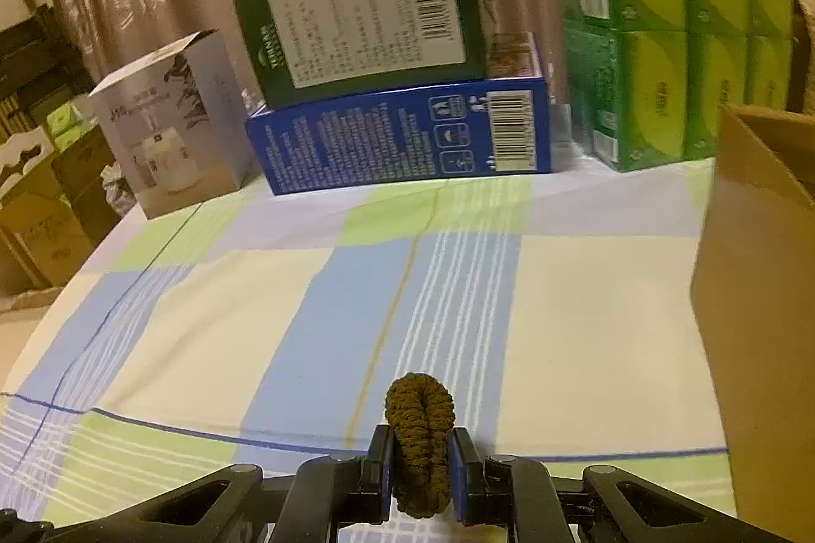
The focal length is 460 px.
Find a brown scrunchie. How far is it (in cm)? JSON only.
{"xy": [420, 415], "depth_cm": 13.1}
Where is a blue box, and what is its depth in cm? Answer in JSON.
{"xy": [470, 129], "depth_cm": 35.6}
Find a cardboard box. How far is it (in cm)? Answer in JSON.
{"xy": [172, 109], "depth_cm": 38.5}
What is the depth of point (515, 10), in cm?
102.3
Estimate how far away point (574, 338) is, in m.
0.249
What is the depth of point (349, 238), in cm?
35.7
